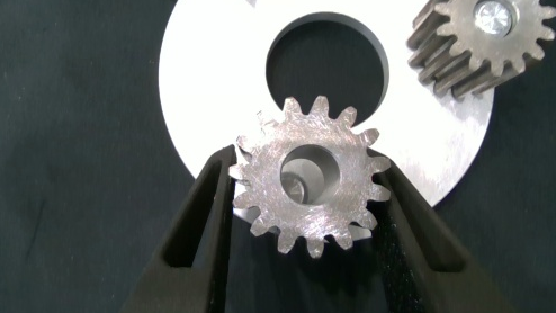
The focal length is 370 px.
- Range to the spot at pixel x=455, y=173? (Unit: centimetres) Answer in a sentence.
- The z-distance from the camera to the spot at pixel x=455, y=173 is 14.7 centimetres.
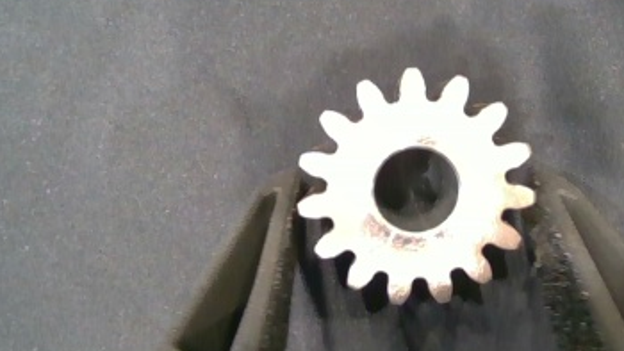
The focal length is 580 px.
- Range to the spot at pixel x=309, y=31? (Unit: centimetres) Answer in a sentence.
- The z-distance from the camera to the spot at pixel x=309, y=31 is 12.5 centimetres.
